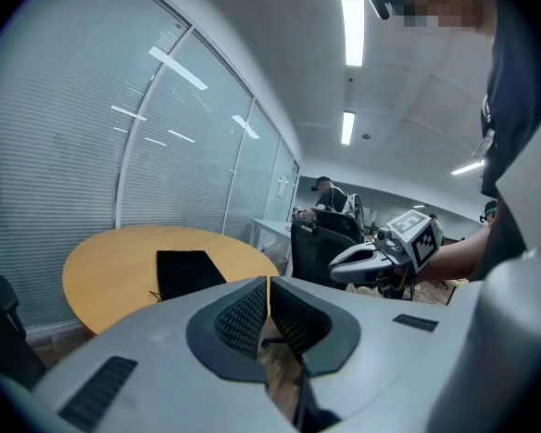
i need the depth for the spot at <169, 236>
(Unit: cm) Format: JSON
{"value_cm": 74.3}

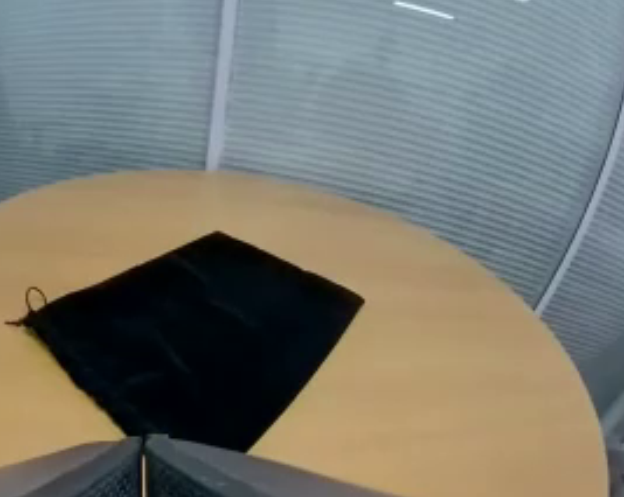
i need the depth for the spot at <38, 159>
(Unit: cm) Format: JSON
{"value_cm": 88.7}

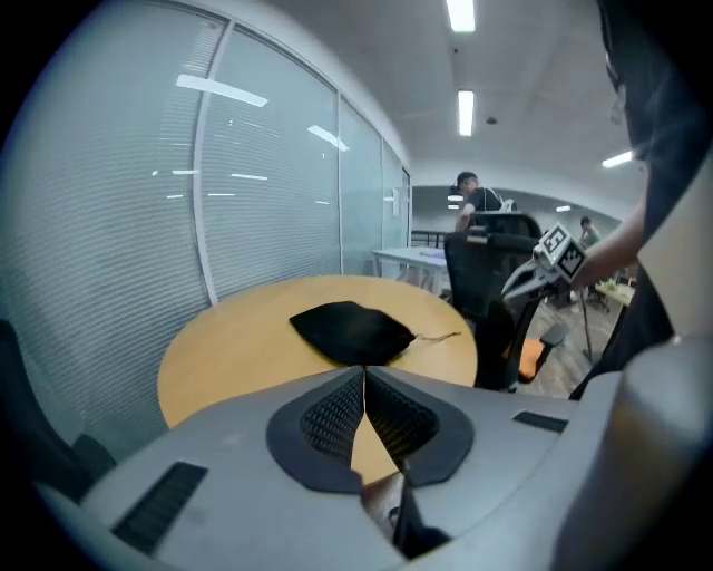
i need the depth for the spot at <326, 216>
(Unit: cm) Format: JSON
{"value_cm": 130.5}

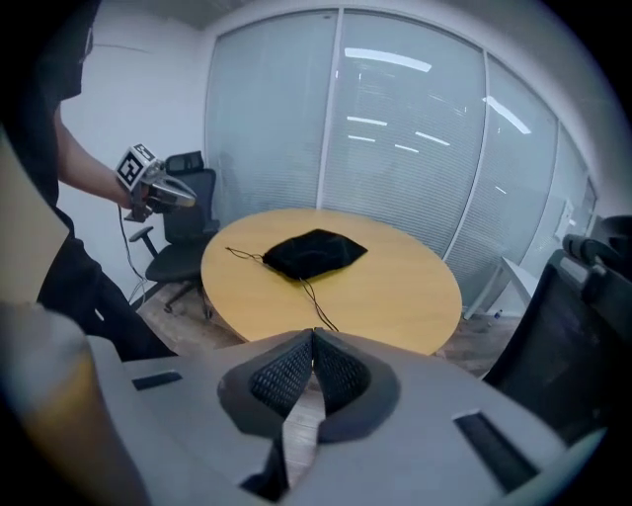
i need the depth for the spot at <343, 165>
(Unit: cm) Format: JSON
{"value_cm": 89.8}

